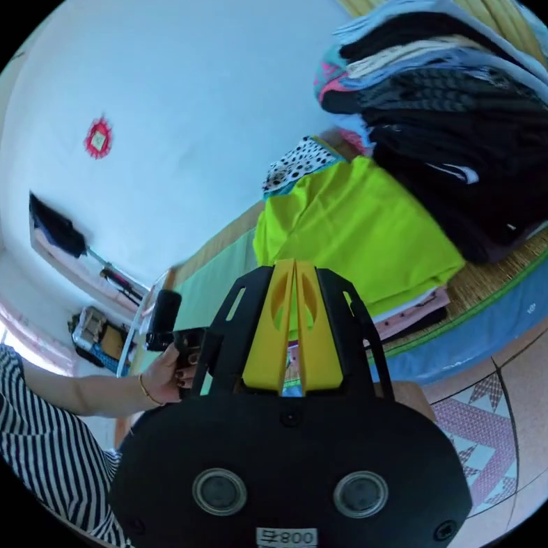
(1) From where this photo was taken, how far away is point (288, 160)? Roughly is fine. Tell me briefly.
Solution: The camera sees point (288, 160) at a depth of 1186 mm.
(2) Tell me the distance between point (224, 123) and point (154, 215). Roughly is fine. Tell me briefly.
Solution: The actual distance between point (224, 123) and point (154, 215) is close to 1128 mm.
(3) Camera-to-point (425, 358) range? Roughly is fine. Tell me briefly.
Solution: Looking through the camera, point (425, 358) is about 378 mm away.
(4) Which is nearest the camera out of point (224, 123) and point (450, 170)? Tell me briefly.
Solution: Comparing how far point (224, 123) and point (450, 170) are from the camera, the nearer is point (450, 170).
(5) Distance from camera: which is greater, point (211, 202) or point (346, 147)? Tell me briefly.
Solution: Between point (211, 202) and point (346, 147), the one lying at greater depth is point (211, 202).
